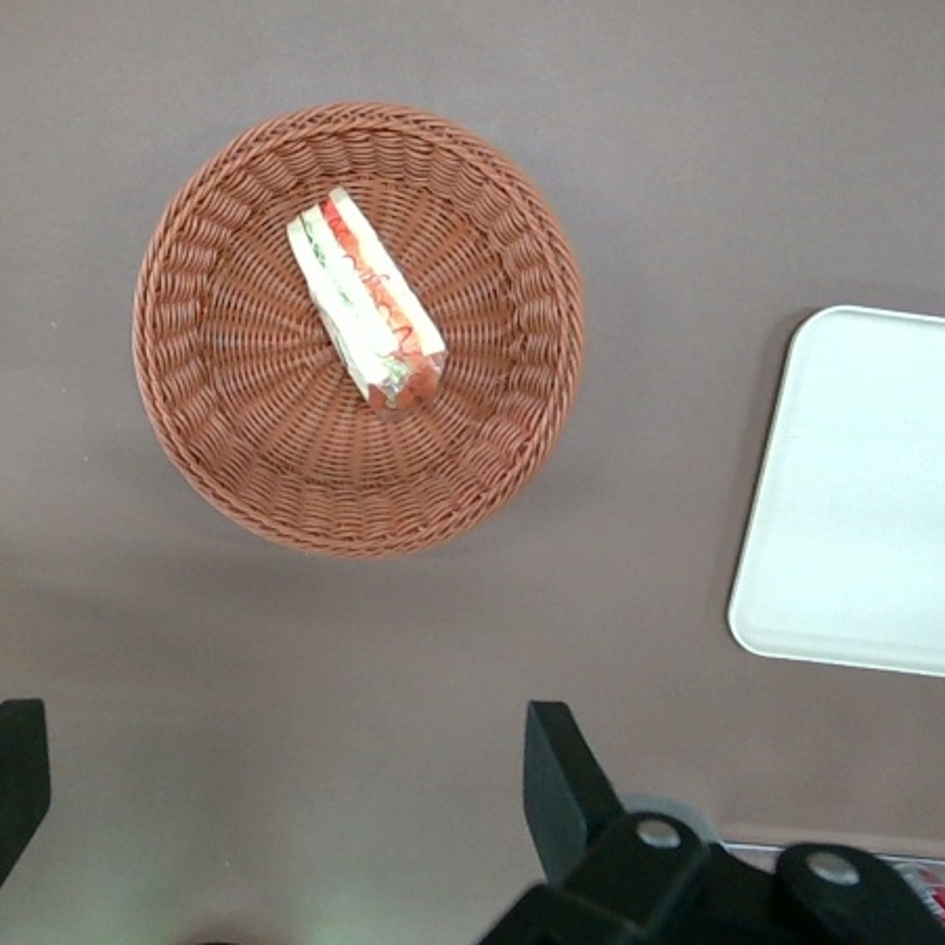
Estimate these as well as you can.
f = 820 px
Check whether the width of the round reddish-brown woven wicker basket at <223, 401> is under 15 centimeters. Return JSON.

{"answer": false}

Check whether the width of the small triangular wedge sandwich at <365, 300> is under 10 centimeters. Return JSON.

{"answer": true}

